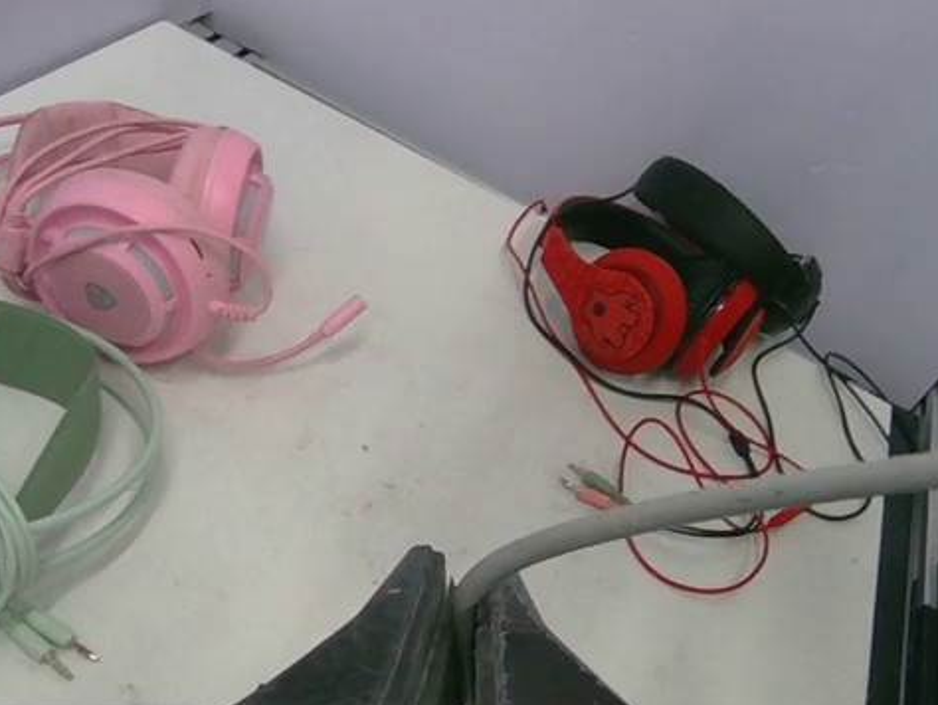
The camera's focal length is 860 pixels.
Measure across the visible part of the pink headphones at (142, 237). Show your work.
True size ≈ 14.2 cm
Opposite edges: (46, 303), (260, 157)
Apparent size = √((260 - 46)² + (303 - 157)²) = 259 px
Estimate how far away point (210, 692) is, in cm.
39.5
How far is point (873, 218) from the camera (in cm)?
68.9
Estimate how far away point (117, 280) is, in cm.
43.6
